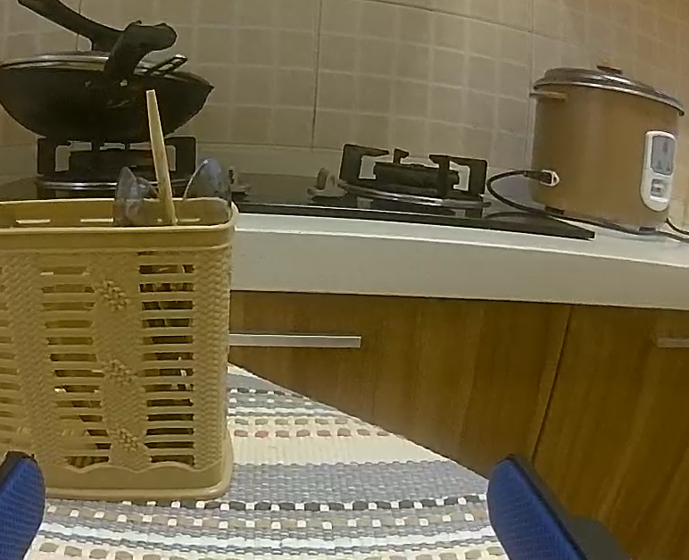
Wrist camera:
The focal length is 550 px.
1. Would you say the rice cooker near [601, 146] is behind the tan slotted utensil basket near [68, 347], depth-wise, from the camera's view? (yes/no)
yes
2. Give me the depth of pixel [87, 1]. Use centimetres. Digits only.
85.3
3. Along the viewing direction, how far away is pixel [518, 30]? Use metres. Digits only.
1.032
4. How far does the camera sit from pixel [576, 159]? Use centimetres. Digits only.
81.7
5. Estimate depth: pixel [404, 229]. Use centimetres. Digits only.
51.3
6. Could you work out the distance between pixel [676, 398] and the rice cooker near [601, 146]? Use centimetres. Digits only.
39.5
